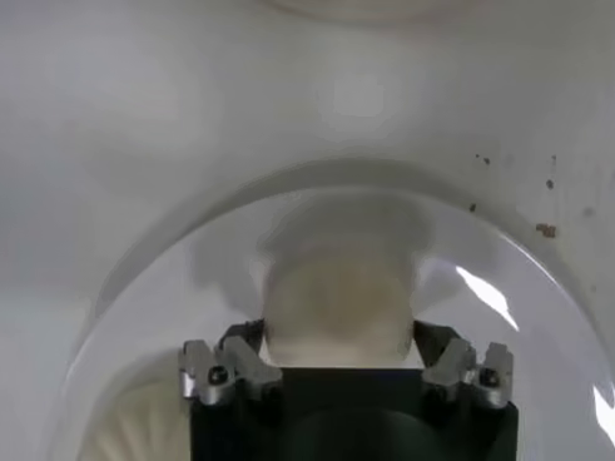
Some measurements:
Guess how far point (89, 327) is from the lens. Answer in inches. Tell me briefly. Point (89, 327) has a depth from the camera of 9.3in.
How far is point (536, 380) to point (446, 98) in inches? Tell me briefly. Going straight from point (536, 380) to point (446, 98) covers 7.0in.
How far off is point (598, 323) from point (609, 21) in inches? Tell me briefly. The estimated distance from point (598, 323) to point (609, 21) is 7.7in.
